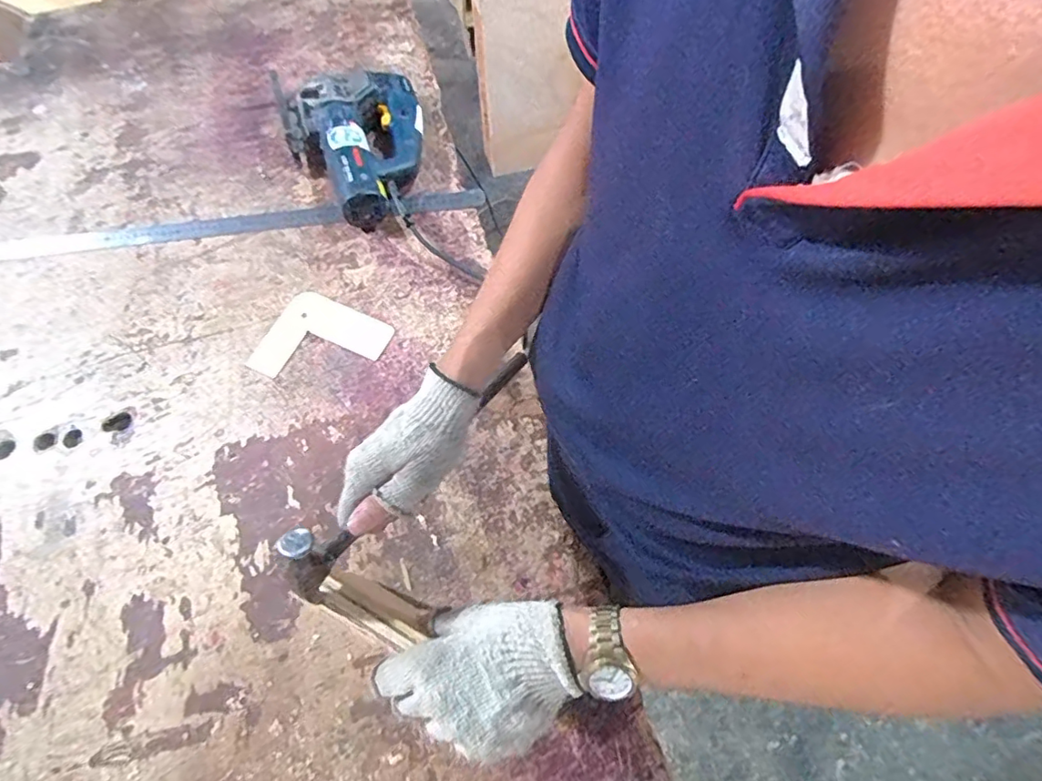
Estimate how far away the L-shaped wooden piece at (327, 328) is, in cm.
68.5
